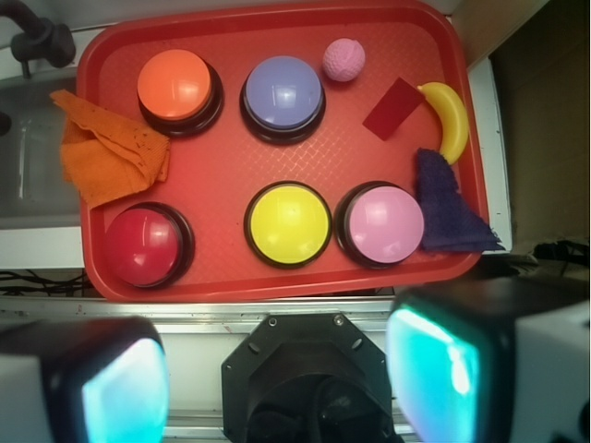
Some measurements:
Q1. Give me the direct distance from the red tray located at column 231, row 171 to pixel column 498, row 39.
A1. 0.288 m.

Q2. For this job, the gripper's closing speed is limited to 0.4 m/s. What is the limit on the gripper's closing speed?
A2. The closing speed is limited to 0.4 m/s.

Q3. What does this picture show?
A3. It shows a red tray holding several round coloured buttons and a few small objects, seen from above with gripper parts at the bottom edge.

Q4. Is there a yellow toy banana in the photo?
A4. Yes, there is a yellow toy banana.

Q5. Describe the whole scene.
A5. A red tray holds five round buttons in orange, blue, yellow, pink and red, along with an orange cloth, a dark purple cloth, a pink ball, a flat red piece and a yellow banana-shaped object. A grey basin with a dark tap is at the left. Dark gripper parts with a cyan glow are in the foreground.

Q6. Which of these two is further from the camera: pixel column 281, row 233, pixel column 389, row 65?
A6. Pixel column 389, row 65.

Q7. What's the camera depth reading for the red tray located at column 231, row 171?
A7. 0.310 m.

